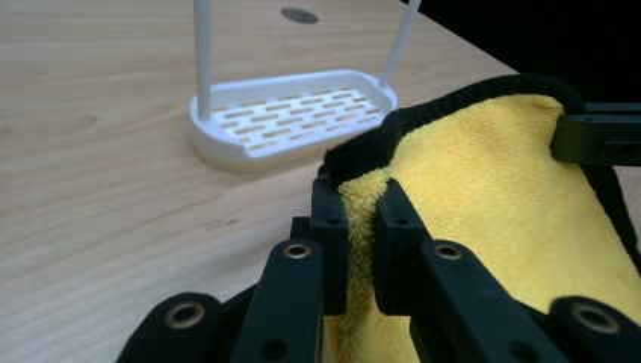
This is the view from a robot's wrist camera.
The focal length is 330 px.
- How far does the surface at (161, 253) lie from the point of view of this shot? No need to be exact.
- 163 mm
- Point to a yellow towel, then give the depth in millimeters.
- (484, 182), 146 mm
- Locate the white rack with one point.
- (291, 117)
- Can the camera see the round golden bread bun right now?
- nope
